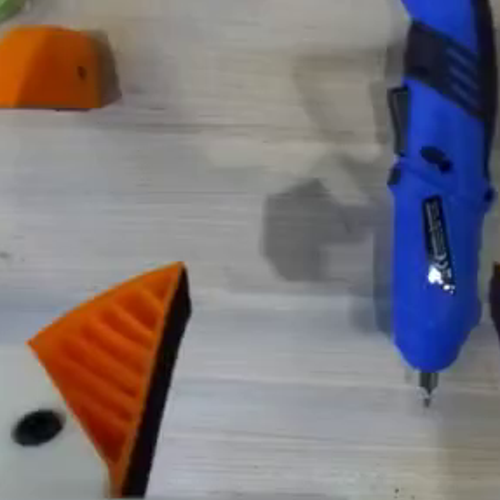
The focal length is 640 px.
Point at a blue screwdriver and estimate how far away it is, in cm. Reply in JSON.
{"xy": [445, 94], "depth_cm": 30.9}
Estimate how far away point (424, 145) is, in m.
0.314
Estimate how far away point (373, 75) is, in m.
0.344
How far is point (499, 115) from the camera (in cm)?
34.7
